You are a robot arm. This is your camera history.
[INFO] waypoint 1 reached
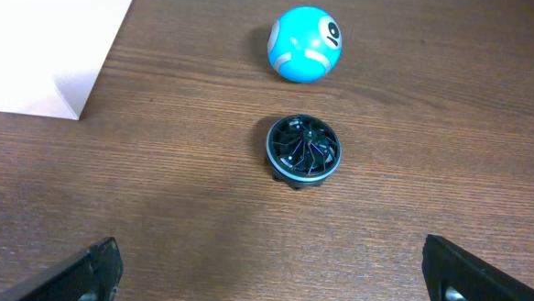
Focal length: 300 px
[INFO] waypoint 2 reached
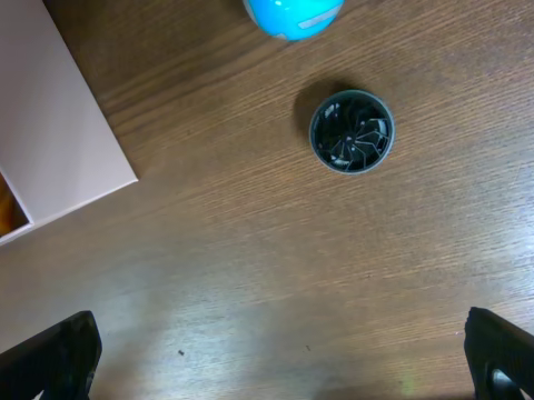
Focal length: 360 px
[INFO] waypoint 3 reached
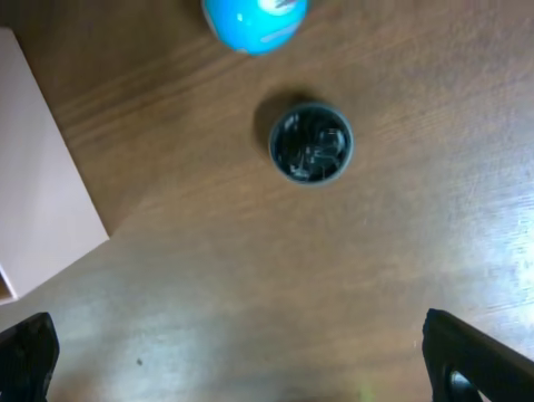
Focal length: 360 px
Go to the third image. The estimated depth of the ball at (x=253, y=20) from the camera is 0.19 metres.
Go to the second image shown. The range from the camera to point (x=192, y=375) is 0.38 metres.
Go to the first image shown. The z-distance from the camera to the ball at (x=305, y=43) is 0.22 metres.
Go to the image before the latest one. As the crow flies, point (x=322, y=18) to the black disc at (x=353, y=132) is 0.07 metres.
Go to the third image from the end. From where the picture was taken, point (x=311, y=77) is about 0.24 metres away.
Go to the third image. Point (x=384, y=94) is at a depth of 0.24 metres.
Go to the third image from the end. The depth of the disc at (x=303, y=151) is 0.20 metres.
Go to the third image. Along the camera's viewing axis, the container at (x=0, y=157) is 0.23 metres out.
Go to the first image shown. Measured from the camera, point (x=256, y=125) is 0.24 metres away.
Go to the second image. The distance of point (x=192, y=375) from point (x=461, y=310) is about 0.27 metres.
